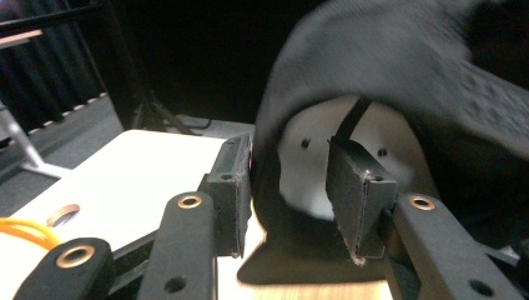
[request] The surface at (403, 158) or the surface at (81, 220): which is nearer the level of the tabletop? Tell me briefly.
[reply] The surface at (81, 220) is lower.
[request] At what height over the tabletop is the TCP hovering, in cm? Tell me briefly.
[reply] The drop is 22.8 centimetres.
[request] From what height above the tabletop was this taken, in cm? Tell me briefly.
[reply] It's 29.9 centimetres up.
